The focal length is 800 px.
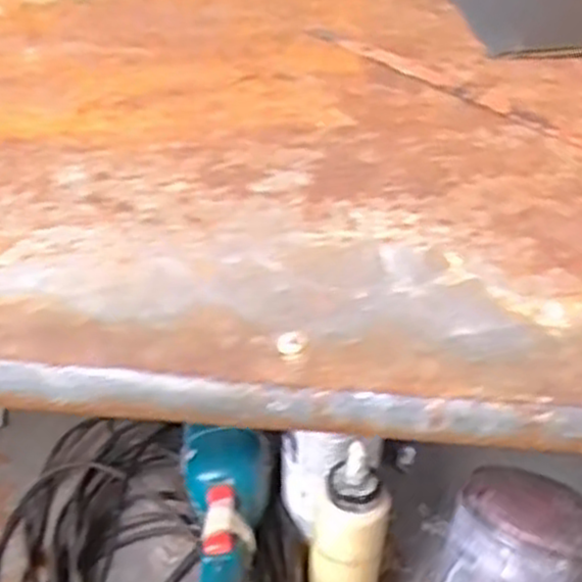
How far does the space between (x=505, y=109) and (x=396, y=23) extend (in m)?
0.120

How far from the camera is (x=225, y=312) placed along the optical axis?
0.237 meters

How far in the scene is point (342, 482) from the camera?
569mm

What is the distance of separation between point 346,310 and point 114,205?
3.95 inches

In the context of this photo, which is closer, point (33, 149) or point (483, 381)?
point (483, 381)

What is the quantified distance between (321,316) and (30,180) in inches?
5.28

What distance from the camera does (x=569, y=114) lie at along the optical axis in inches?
14.17

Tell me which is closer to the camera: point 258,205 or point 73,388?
point 73,388

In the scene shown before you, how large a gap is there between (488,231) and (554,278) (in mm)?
31

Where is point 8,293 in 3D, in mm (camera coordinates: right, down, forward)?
(-88, 1, 243)

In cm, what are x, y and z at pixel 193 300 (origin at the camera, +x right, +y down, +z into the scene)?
(-3.0, 0.3, 24.2)

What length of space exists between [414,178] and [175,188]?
0.091 m

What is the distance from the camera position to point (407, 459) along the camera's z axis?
799 mm

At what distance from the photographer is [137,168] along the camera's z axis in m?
0.309

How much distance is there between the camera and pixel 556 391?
22.2 cm

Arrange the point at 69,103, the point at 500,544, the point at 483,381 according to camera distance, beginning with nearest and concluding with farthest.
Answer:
the point at 483,381 → the point at 69,103 → the point at 500,544

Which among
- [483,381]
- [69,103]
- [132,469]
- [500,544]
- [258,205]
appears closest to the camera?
[483,381]

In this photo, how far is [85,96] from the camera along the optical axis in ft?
1.192

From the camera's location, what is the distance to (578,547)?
0.408 meters

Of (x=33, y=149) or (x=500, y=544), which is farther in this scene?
(x=500, y=544)

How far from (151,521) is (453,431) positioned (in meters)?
0.558

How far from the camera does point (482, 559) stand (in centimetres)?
42.4

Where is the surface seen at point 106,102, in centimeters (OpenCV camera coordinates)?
(-8.4, -8.6, 35.8)
